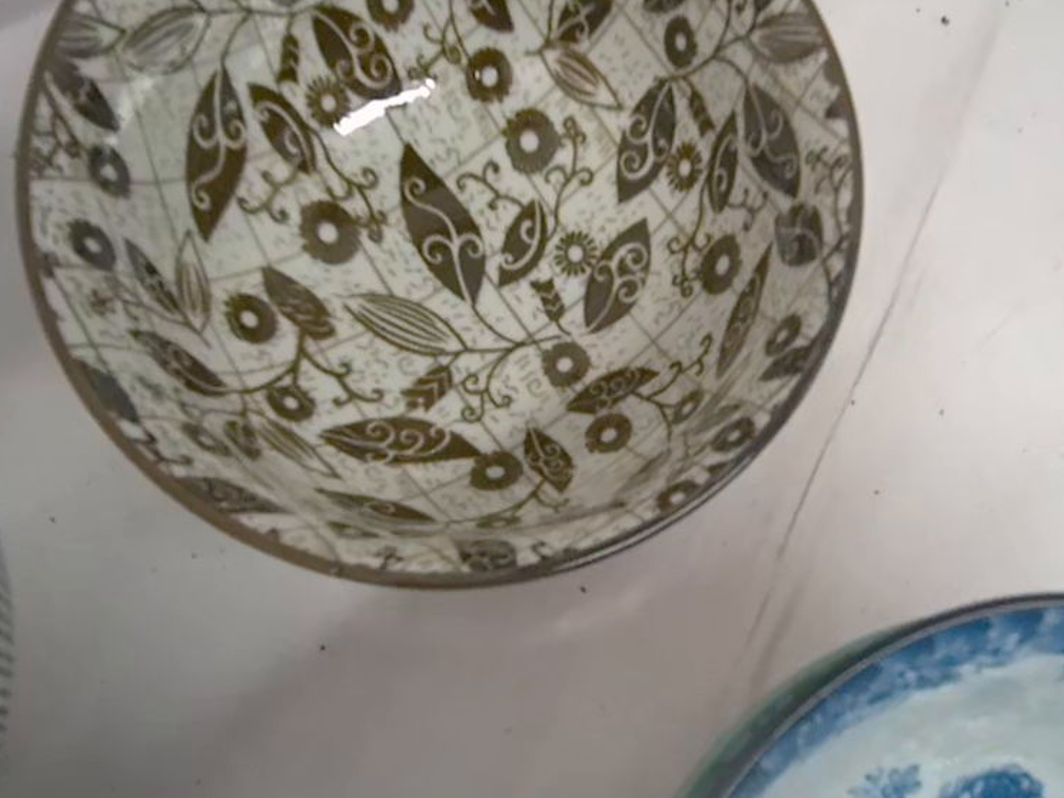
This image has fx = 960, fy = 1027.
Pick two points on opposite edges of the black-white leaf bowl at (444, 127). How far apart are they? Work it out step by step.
Real size ≈ 11.6 cm
Edge pixels: (22, 188), (860, 188)
Size in the image = 860 − 22 = 838 px
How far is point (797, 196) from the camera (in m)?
0.151
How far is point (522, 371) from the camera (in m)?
0.180
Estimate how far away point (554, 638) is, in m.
0.177
